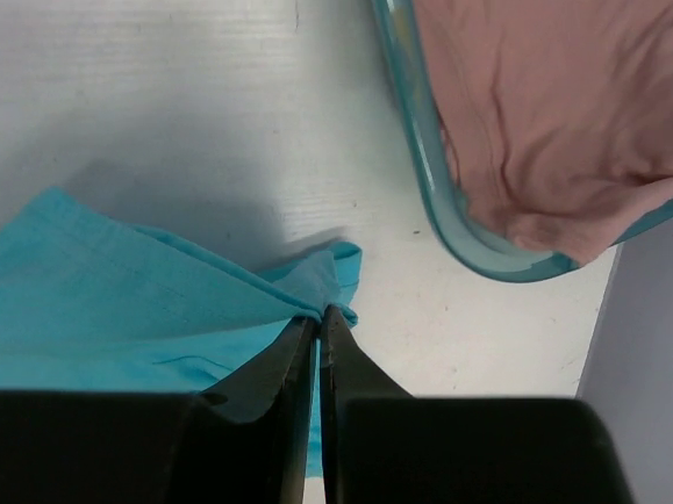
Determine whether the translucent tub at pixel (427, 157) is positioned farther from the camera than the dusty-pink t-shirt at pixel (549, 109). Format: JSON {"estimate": false}
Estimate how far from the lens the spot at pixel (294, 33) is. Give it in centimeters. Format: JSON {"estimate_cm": 24.7}
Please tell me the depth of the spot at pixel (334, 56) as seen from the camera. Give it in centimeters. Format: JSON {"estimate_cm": 25.7}
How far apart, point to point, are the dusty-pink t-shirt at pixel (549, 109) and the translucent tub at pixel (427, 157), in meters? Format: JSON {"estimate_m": 0.128}
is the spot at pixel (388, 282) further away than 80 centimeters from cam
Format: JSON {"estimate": false}
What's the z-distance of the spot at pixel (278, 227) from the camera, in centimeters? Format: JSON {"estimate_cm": 28.7}
